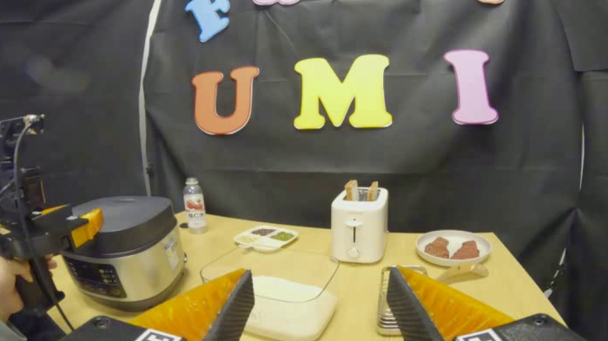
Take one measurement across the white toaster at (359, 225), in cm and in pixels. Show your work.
True span ~ 13.3 cm
Edges: (331, 225), (386, 225)
Span in the image = 386 - 331 = 55 px
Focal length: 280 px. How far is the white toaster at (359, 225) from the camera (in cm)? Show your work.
Distance = focal length * true span / span in the image = 280 * 13.3 / 55 = 67.7 cm
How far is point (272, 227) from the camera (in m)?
0.897
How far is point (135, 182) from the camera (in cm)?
109.1
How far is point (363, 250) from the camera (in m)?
0.633
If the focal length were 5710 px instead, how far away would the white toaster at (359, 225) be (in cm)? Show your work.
Distance = focal length * true span / span in the image = 5710 * 13.3 / 55 = 1380.8 cm
